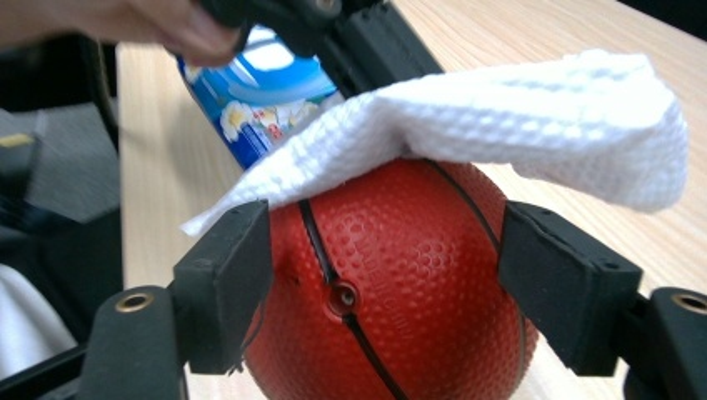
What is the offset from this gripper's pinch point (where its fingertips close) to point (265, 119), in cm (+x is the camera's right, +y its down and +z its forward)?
(-5.8, -5.2, 9.4)

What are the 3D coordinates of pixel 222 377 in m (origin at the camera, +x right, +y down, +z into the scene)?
(-0.069, 0.094, 0.190)

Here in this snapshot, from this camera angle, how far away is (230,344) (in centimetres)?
6.7

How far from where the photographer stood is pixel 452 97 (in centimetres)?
8.5

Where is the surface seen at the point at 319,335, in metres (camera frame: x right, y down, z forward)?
(-0.008, 0.034, 0.090)

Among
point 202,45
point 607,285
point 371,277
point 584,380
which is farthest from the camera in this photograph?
point 584,380

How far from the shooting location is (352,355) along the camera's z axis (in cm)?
8.8

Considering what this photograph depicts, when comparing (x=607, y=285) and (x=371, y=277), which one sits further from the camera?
(x=371, y=277)

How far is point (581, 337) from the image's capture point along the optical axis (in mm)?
64

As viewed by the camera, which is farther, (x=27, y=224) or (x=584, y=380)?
(x=27, y=224)

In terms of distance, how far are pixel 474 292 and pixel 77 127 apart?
5.246 ft

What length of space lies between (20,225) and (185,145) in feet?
0.60

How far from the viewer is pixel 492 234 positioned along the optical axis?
97 mm

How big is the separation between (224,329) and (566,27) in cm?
50.3

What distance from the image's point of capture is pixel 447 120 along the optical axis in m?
0.09

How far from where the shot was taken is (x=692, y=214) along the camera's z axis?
252 millimetres

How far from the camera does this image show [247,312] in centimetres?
7.4

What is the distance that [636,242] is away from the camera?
0.24 m

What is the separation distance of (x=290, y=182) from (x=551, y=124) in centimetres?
6.2

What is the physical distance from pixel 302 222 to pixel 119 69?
397mm

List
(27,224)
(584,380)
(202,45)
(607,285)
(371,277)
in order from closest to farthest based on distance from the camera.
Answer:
(607,285) < (371,277) < (202,45) < (584,380) < (27,224)

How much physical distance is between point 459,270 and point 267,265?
47mm

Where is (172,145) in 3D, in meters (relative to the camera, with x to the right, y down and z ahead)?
(-0.152, -0.045, 0.303)

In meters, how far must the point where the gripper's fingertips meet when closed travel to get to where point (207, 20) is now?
0.08

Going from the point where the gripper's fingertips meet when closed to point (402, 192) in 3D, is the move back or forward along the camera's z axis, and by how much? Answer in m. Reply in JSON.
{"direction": "back", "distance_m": 0.018}

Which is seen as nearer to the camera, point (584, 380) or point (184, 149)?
point (584, 380)

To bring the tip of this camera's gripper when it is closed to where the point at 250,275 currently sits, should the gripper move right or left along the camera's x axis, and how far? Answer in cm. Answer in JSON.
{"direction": "left", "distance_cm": 3.0}
